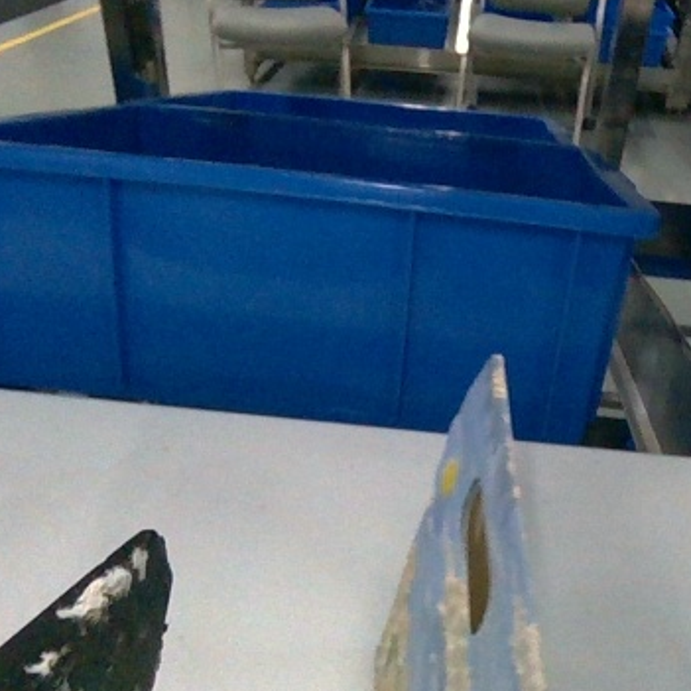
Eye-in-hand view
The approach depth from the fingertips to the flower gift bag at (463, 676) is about 5 cm.
